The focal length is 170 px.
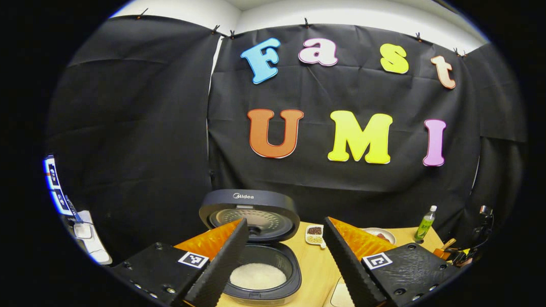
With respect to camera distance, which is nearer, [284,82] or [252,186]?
[284,82]

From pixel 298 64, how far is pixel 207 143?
75.2 cm

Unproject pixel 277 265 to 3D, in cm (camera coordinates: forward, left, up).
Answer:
(37.4, 0.1, -37.7)

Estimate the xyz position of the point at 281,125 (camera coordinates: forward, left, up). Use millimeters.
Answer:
(833, -43, 168)

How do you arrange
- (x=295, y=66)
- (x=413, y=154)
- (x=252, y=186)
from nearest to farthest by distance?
1. (x=413, y=154)
2. (x=295, y=66)
3. (x=252, y=186)

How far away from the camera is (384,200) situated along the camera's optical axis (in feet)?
2.235

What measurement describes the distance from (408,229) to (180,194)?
1255 mm

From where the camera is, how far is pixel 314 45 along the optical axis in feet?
2.300

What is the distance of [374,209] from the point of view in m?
0.706

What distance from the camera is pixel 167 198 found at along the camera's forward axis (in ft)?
2.462

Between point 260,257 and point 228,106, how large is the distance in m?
0.862

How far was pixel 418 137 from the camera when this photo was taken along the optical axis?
1.881 ft

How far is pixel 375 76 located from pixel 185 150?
1127mm

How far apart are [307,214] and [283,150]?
16.77 inches

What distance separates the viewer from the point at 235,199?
0.270m

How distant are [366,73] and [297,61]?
1.250ft

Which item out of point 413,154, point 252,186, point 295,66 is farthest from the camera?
point 252,186

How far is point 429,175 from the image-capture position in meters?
0.549

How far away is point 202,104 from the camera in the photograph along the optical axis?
880 millimetres

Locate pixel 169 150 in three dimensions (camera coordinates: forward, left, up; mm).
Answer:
(761, 566, 14)

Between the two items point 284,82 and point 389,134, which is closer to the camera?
point 389,134

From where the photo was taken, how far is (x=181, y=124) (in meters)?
0.800
